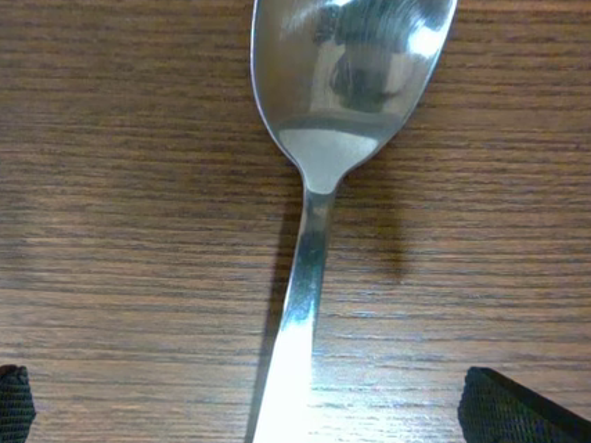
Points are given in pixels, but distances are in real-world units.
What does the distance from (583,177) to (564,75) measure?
0.086 ft

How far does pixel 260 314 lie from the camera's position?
0.119 meters

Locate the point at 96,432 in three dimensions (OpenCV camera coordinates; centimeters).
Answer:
(-5.6, 6.0, 12.0)

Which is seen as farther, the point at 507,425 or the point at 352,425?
the point at 352,425

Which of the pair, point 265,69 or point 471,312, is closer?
point 265,69

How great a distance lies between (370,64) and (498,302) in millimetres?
73

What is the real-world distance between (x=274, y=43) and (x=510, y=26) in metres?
0.058

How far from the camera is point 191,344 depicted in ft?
0.389

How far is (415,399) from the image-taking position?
0.129 meters

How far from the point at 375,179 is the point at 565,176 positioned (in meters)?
0.048

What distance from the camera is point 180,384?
120 mm

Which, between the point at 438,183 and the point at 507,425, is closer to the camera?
the point at 507,425

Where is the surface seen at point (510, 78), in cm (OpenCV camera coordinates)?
(5.1, -3.5, 11.5)

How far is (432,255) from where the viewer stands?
122 mm

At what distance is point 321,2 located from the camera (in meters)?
0.094

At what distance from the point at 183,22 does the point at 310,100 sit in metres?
0.036

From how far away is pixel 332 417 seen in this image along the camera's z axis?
0.127 m

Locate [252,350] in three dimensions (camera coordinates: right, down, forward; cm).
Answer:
(-1.2, 3.5, 12.1)

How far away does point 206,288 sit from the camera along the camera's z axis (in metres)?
0.116

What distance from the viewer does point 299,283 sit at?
0.382 ft

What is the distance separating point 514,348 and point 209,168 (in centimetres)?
9.6
